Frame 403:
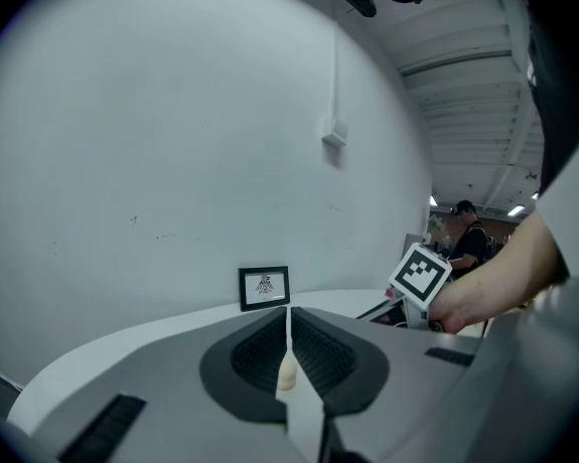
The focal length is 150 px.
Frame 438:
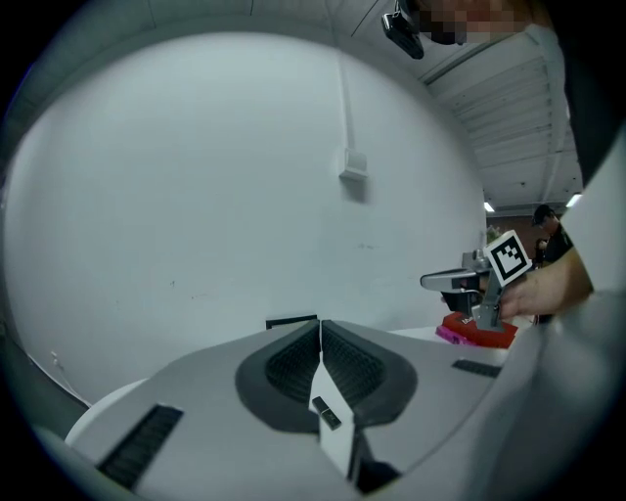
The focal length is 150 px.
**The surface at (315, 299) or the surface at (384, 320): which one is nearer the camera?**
Closer: the surface at (315, 299)

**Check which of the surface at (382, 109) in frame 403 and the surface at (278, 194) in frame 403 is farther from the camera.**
The surface at (382, 109) in frame 403 is the farther one.

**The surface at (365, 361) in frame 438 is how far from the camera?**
Depth: 6.2 cm.

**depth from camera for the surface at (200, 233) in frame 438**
Somewhere near 32.3 cm.

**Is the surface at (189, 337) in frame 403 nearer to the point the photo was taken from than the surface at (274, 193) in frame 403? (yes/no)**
yes

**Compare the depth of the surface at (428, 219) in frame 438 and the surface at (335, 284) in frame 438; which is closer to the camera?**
The surface at (335, 284) in frame 438.

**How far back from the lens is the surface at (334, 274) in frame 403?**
About 60.9 cm.

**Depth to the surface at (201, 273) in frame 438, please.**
It's 32.8 cm away.

